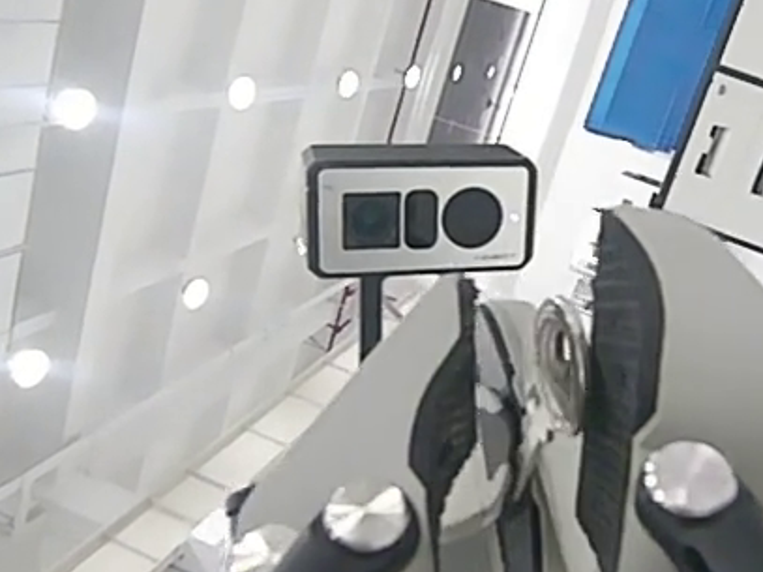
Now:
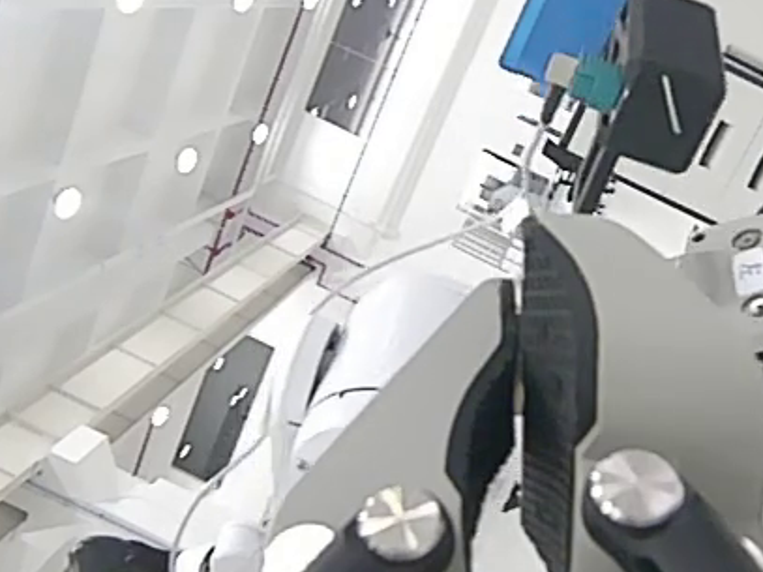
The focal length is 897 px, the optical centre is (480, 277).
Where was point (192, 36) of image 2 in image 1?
[302, 125]
